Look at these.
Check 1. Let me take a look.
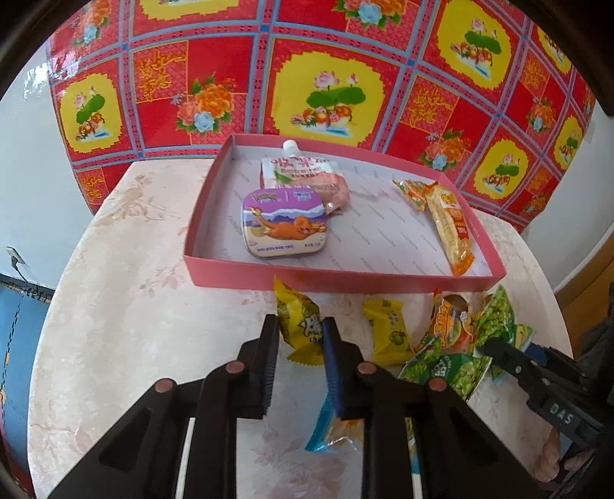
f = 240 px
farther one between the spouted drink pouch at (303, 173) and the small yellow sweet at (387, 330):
The spouted drink pouch.
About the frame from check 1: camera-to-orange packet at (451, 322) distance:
5 inches.
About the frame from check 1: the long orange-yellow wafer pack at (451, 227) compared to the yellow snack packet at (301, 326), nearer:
The yellow snack packet.
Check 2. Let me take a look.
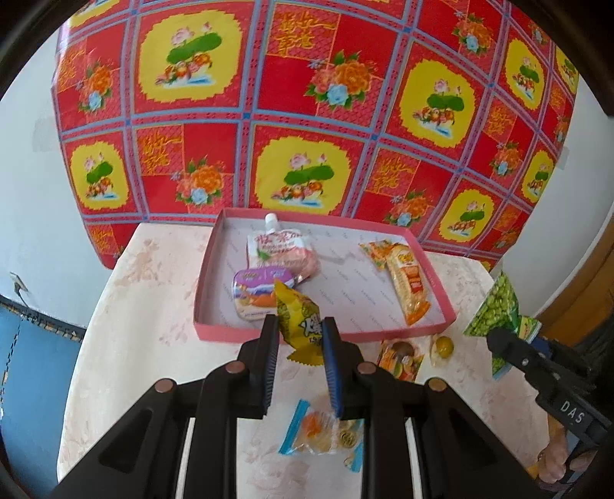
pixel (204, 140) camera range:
9 inches.
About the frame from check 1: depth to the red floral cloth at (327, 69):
7 inches.
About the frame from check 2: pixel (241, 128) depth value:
9 inches.
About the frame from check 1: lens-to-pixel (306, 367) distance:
5 inches.
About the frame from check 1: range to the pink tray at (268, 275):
5 inches.
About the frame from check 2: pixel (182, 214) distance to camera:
12 inches.
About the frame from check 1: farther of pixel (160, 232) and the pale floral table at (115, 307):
Pixel (160, 232).
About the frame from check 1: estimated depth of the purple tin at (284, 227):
6 inches.
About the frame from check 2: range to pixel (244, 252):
11 inches.
